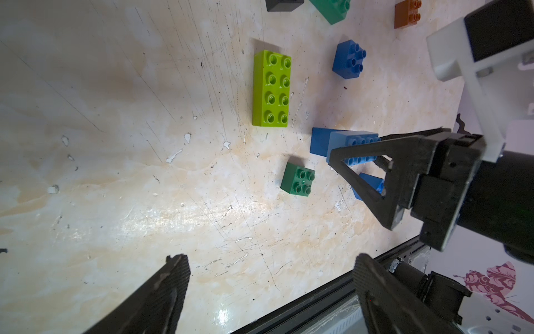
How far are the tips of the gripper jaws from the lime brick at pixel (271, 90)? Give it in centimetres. Roughly 13.7 cm.
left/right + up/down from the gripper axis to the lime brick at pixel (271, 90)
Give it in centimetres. 0.2 cm to the right / 6.4 cm up.
